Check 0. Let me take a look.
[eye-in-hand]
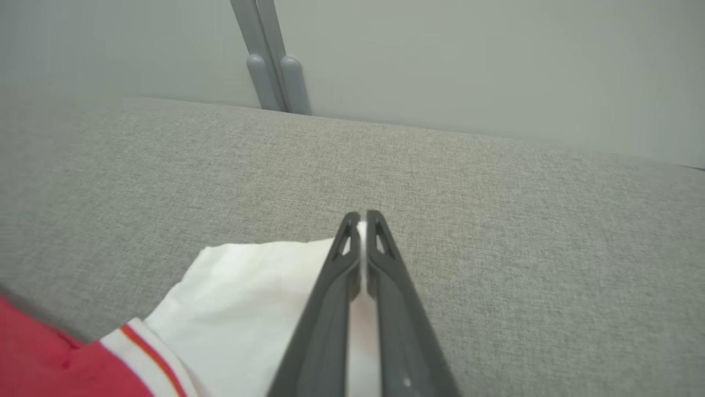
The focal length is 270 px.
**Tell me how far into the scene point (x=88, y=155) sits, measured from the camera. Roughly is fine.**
about 204 mm

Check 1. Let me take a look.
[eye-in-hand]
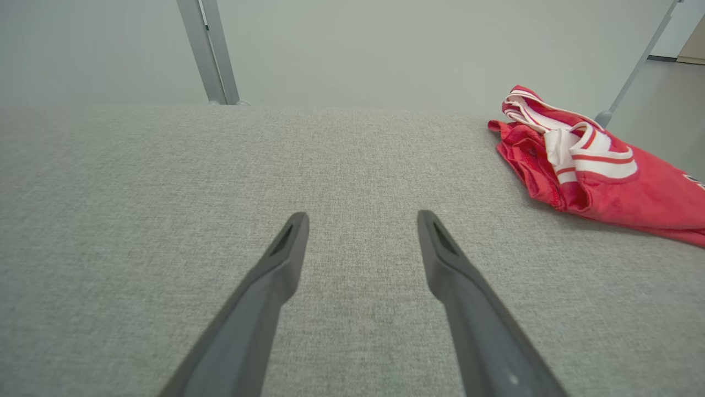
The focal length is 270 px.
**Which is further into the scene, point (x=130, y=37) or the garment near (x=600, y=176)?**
point (x=130, y=37)

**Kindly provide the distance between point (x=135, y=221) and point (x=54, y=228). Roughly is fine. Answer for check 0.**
about 55 mm

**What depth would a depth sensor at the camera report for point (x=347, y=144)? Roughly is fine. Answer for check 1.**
about 256 mm

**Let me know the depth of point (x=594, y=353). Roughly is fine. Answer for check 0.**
about 131 mm

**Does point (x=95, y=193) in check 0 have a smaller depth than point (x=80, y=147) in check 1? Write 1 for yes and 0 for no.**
1

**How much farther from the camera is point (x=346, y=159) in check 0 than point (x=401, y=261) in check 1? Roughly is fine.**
51 mm

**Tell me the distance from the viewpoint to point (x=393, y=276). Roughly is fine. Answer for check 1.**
about 150 mm

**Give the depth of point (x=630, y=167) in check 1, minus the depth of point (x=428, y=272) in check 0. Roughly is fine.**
36 mm

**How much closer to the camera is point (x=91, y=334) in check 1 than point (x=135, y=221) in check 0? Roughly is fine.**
50 mm

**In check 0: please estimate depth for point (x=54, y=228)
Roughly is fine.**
about 166 mm

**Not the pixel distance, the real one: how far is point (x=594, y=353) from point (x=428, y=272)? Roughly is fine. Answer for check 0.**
about 90 mm

